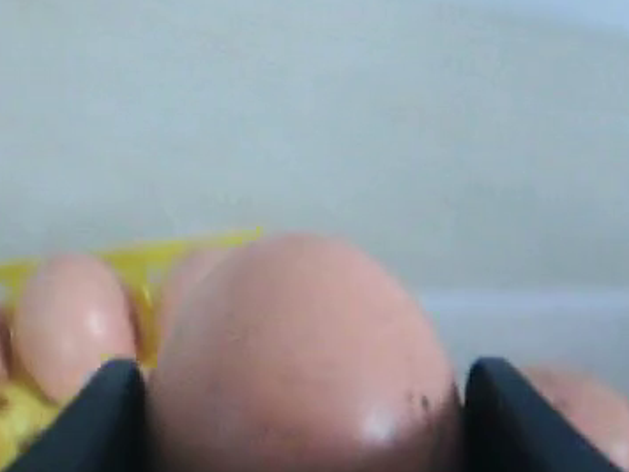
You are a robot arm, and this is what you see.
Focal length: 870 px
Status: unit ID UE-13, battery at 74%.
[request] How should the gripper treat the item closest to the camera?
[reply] Hold it gently and avoid squeezing or knocking it, because its shell can crack easily.
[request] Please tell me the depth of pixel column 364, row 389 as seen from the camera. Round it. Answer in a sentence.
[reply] The estimated depth of pixel column 364, row 389 from the camera is 10 cm.
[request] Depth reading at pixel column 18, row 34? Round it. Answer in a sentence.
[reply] Pixel column 18, row 34 appears at a camera distance of 53 cm.
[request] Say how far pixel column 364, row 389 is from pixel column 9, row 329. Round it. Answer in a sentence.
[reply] Pixel column 364, row 389 and pixel column 9, row 329 sit about 24 cm from each other.
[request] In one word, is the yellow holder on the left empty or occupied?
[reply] Occupied
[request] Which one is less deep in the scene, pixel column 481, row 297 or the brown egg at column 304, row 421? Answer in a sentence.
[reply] Comparing pixel column 481, row 297 with the brown egg at column 304, row 421, the nearer to the camera is the brown egg at column 304, row 421.
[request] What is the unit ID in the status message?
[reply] The unit ID is UE-13.
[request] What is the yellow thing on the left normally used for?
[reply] It looks like a tray or carton, which is normally used for holding eggs.
